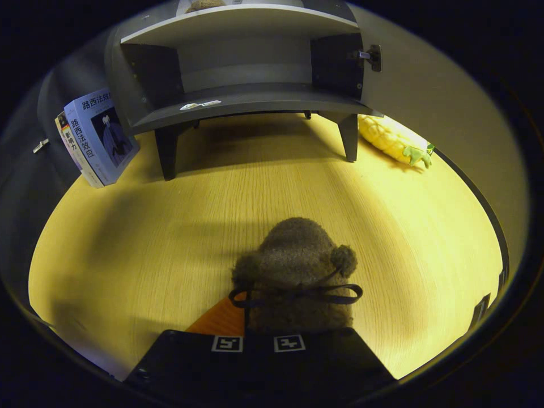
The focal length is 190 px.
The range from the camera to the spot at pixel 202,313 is 14.8 cm.
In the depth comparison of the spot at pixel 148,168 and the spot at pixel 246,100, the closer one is the spot at pixel 246,100.
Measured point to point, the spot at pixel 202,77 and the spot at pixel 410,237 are 61.2 cm apart.
